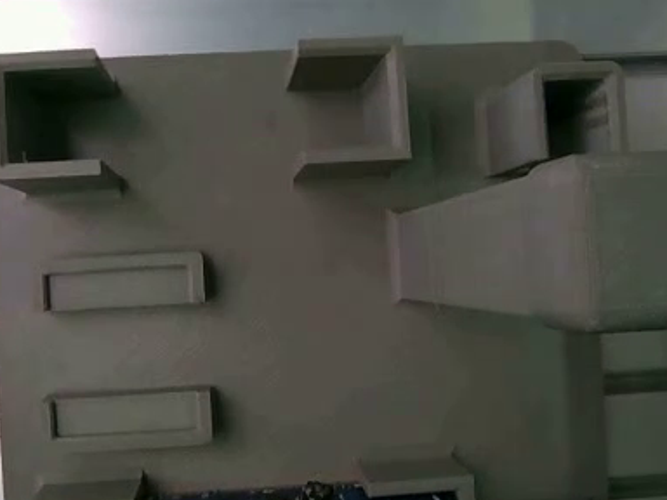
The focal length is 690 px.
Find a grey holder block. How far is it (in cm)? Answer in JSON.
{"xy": [596, 243], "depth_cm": 10.8}
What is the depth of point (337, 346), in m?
0.244
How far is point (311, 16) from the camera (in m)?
0.252
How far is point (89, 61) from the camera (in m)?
0.205
